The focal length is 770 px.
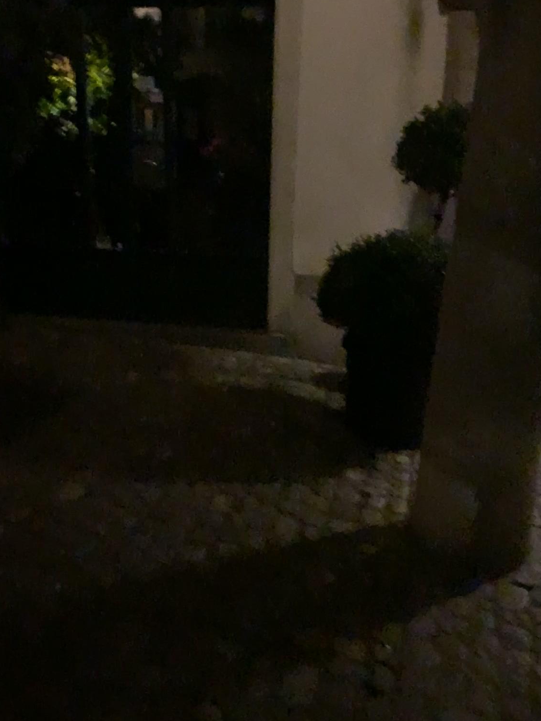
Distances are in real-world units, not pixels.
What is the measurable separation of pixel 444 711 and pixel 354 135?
3197mm

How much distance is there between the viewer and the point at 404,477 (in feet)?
10.9

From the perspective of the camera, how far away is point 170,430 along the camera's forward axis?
11.8 ft

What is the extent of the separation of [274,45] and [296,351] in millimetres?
1751

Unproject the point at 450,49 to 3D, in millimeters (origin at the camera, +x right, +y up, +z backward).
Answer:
(954, 1643, -4110)

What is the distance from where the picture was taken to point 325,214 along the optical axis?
4.49 m

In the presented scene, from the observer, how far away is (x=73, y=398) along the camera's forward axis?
392cm

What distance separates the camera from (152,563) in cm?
254

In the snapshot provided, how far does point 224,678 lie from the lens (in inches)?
80.4

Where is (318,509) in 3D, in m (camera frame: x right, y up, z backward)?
(0.19, -0.59, -3.00)

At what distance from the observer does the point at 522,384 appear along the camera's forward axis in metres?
2.42

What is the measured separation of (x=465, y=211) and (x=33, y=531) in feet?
5.95

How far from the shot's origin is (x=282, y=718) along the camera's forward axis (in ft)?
6.28

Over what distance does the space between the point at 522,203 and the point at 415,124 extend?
174 centimetres

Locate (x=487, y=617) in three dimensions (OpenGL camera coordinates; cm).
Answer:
(68, -81, -240)

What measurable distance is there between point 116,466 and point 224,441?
21.4 inches

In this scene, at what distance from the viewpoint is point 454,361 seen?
99.1 inches
